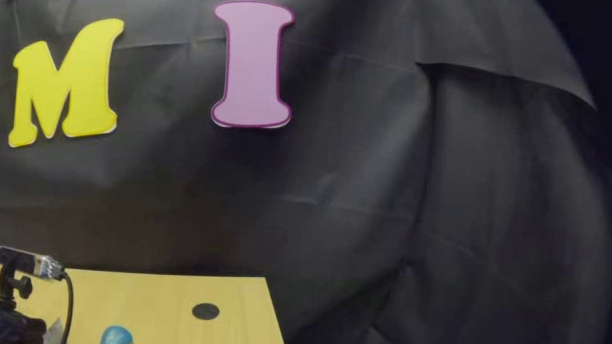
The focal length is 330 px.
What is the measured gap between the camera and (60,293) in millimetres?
526

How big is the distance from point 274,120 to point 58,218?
0.58 meters

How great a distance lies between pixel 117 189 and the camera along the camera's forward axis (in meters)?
0.67

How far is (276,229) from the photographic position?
0.78m

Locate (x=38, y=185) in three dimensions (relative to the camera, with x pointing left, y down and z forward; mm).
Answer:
(634, -16, 611)

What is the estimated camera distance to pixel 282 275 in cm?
80.0

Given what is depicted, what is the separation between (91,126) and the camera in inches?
25.22

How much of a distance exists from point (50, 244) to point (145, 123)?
43.5 centimetres

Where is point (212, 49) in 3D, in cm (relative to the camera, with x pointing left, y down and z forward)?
(18.4, -32.6, 67.8)

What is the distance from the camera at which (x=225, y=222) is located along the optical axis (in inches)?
29.28

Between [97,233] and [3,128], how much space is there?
42.9cm

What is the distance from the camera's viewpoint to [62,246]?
0.65 metres

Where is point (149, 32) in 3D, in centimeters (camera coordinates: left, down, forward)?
(31.8, -39.7, 64.1)

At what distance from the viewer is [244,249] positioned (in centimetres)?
76.4

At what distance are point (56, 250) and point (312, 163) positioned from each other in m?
0.70

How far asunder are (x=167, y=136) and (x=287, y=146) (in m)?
0.27

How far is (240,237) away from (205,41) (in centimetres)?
53.3

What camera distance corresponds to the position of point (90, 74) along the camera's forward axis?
62.4cm
